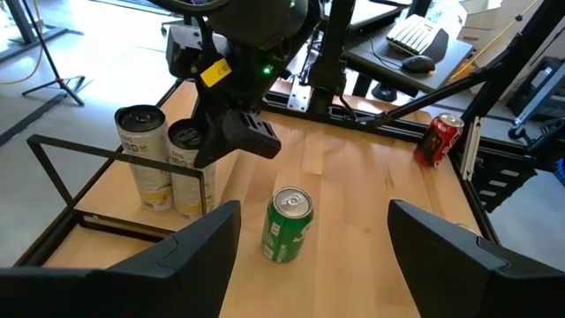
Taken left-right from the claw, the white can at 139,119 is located 7.2 inches left.
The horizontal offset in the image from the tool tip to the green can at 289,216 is 0.2 inches left.
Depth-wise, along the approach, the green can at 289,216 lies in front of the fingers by 8.9 inches.
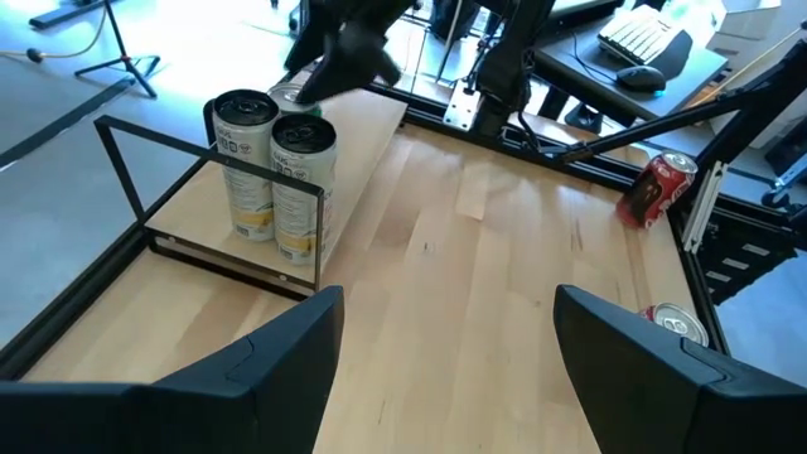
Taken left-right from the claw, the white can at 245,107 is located 6.0 inches left.
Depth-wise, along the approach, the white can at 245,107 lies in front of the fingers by 10.6 inches.
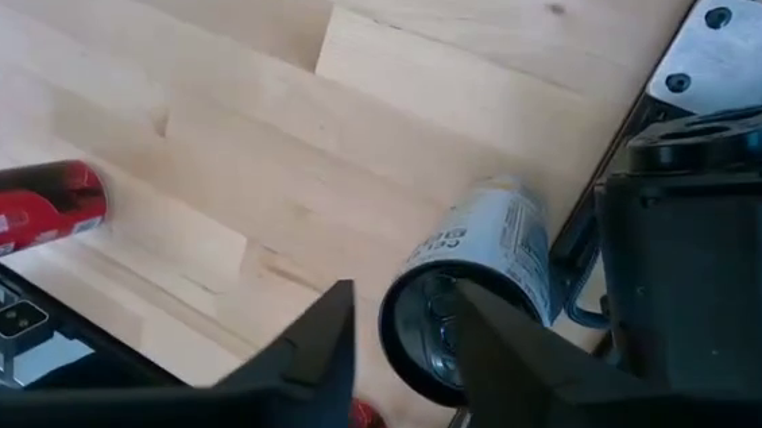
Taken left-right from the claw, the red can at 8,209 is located 10.7 inches left.
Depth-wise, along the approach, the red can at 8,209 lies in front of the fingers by 8.0 inches.
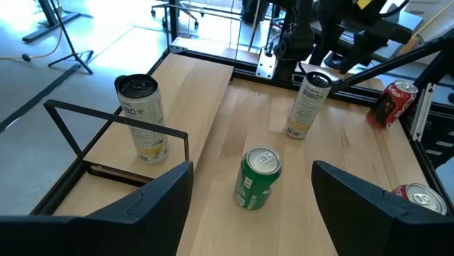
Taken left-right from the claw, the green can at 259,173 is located 1.3 inches right.
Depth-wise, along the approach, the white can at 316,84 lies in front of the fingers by 13.5 inches.
